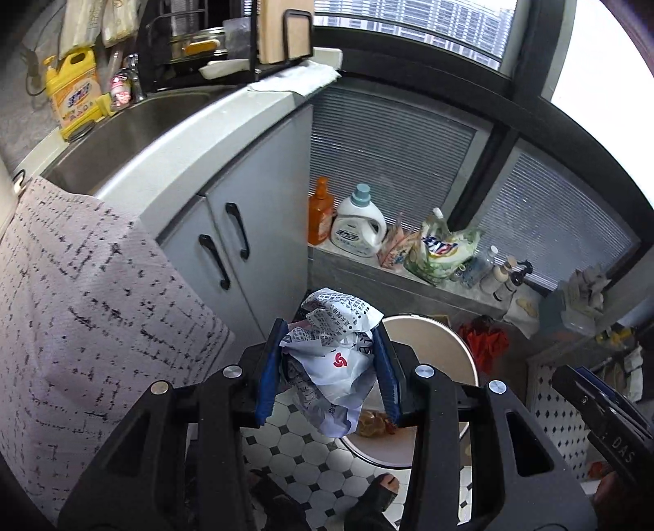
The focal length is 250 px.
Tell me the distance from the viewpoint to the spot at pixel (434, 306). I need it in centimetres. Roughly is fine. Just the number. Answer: 89
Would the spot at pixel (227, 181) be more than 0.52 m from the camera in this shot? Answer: nope
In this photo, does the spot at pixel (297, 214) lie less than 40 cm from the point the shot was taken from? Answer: nope
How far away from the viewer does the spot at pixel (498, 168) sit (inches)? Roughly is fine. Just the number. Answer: 20
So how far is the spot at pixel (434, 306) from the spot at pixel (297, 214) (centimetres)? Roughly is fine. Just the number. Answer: 63
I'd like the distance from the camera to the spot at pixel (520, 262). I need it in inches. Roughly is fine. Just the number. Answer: 26
